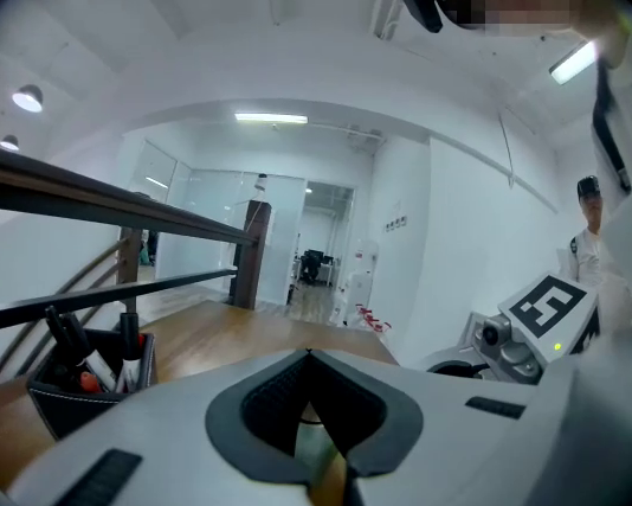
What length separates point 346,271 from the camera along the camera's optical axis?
3.263 metres

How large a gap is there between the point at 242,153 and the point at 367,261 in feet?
10.440

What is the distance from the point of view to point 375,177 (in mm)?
3038

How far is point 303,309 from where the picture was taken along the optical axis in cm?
335.0

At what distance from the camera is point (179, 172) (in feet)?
9.806

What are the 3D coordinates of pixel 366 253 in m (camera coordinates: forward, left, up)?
(2.422, -0.696, 0.003)

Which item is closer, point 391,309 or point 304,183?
point 391,309

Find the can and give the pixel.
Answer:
(318, 441)

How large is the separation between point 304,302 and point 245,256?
2.854 meters

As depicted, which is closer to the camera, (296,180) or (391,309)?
(391,309)

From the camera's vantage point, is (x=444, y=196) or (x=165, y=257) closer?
(x=444, y=196)

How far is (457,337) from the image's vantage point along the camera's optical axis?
1234 millimetres

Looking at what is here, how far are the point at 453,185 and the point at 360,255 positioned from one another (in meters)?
1.431

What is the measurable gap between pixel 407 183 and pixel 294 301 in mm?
3084

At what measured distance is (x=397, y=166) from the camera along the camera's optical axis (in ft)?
6.780

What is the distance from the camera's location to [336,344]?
448 mm

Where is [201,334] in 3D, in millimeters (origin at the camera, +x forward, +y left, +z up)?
(350, 267, -189)

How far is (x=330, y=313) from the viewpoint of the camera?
342.3 centimetres
